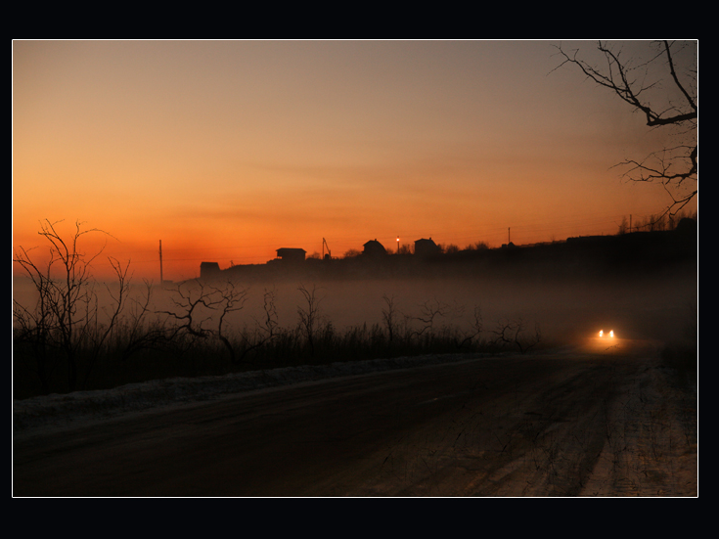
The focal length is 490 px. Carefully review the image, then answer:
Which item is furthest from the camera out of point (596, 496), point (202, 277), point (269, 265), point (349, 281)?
point (349, 281)

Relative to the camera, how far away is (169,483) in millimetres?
5527

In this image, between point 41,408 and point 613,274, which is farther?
point 613,274

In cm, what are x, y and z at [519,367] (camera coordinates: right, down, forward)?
(578, 353, 1767)

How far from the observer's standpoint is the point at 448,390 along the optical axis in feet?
39.8

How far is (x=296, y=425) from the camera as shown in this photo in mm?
8227

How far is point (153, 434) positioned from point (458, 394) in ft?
22.5

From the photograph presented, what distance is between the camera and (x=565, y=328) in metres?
56.5

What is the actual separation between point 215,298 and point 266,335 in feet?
11.1

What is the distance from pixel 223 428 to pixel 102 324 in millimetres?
7899

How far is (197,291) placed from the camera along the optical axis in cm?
1726

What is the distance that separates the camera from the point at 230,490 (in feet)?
17.7

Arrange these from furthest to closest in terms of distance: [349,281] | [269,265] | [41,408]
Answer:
[349,281] → [269,265] → [41,408]

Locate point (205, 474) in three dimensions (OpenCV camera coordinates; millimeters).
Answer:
(-1818, 2433, 5780)

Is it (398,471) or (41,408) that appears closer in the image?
(398,471)

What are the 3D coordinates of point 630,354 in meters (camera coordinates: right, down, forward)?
(13.68, 4.30, 24.80)

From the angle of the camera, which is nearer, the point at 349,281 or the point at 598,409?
the point at 598,409

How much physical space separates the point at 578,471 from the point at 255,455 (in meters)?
4.18

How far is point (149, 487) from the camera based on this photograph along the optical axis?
5.46 metres

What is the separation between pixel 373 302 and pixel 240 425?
159 ft

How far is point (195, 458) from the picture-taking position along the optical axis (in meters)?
6.35

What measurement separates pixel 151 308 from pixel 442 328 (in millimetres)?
19839

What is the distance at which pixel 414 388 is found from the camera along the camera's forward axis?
12423 mm
